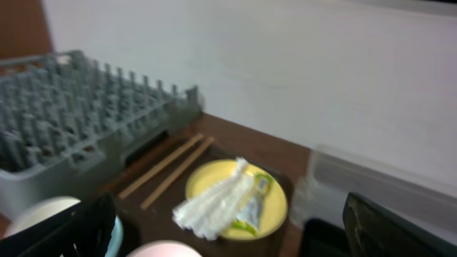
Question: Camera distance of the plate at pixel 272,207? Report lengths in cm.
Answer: It's 42.4 centimeters away.

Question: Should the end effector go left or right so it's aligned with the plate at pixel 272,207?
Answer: Confirmed: right.

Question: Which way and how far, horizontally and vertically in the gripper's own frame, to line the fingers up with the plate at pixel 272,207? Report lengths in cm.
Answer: It's 8.2 centimeters right and 23.8 centimeters down in the gripper's frame.

